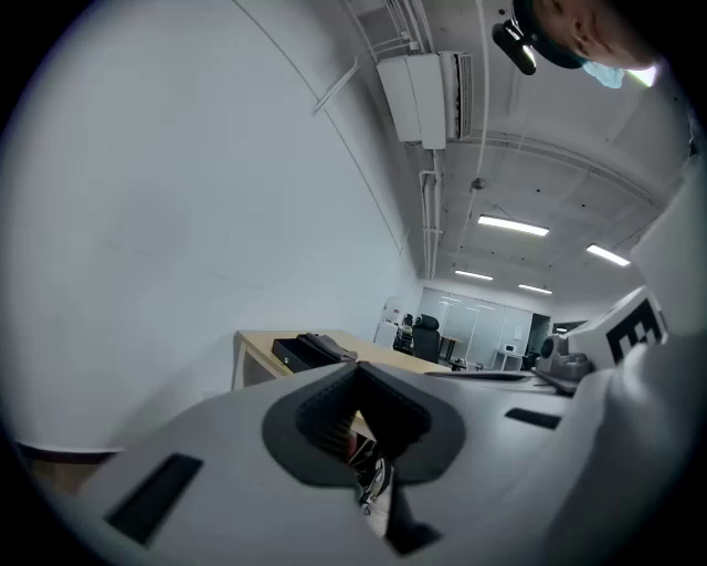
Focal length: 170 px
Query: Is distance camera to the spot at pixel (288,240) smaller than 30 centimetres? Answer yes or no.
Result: no
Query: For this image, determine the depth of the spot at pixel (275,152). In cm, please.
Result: 61.1 centimetres
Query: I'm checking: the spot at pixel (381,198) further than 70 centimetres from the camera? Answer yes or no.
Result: yes
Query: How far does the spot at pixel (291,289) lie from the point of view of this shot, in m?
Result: 0.905 metres
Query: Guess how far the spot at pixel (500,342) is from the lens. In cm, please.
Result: 372.3 centimetres
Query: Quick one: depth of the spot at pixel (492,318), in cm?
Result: 395.4 centimetres
